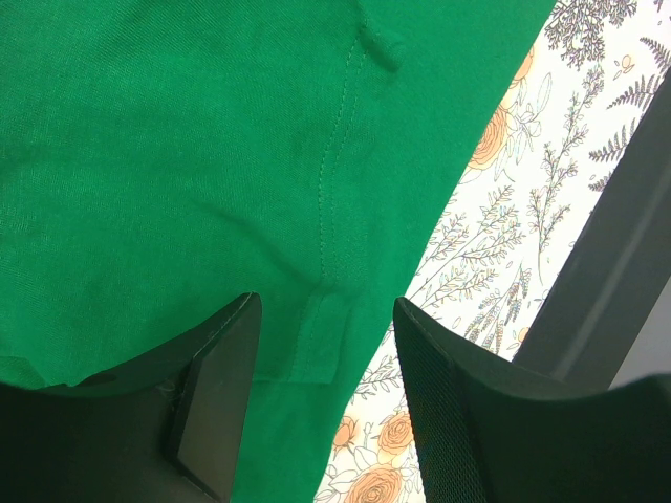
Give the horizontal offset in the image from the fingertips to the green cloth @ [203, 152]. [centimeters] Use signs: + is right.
-4.1
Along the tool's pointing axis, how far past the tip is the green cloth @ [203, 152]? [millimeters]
35
